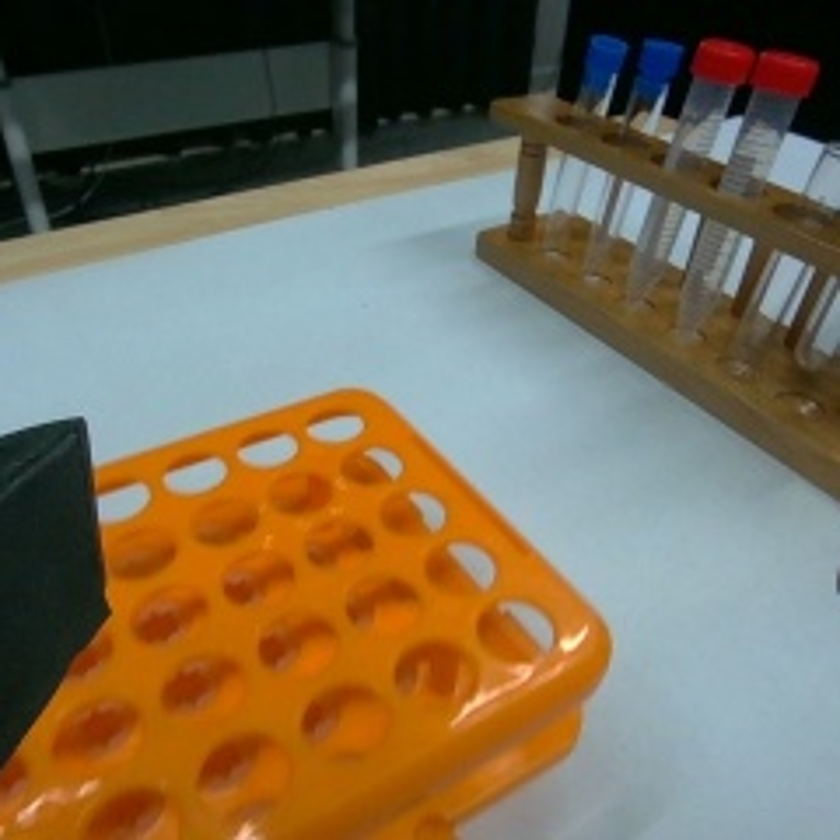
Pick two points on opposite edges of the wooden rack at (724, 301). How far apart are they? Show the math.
True span ≈ 9.0 cm
Edge pixels: (686, 397), (770, 186)
Span in the image = √((770 - 686)² + (397 - 186)²) = 227 px
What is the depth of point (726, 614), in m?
0.24
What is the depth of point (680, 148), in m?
0.31
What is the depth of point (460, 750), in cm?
15.6
